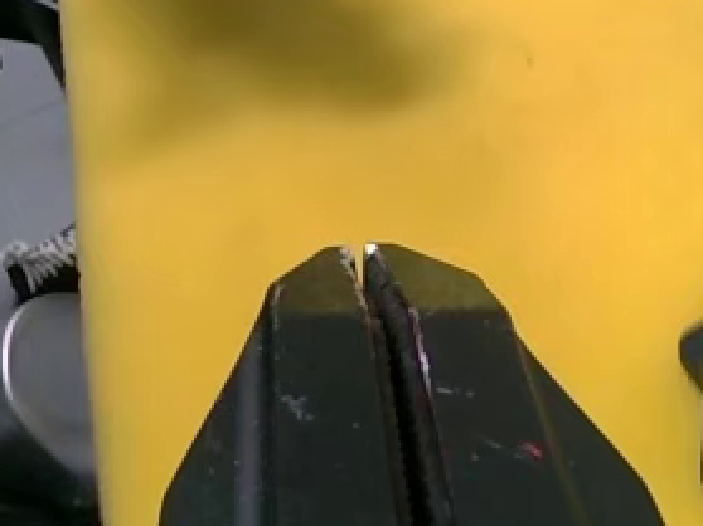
Could you figure out which of pixel (230, 497) and pixel (694, 76) is farther away?
pixel (694, 76)
What distance separates pixel (648, 330) from the camera (centimeters)? Just the number.
20.4
From where the camera stands, is pixel (371, 139) or pixel (185, 476) closer?
pixel (185, 476)
If I'm looking through this camera, how far away is pixel (515, 421) (centimeters)? Just the number.
7.0
Length of the straight line joining pixel (515, 421) and pixel (371, 139) (centimeters)? Just the number.
18.2
what is distance of pixel (84, 119) to the camera
I need it in centimeters. Just the number.
28.4
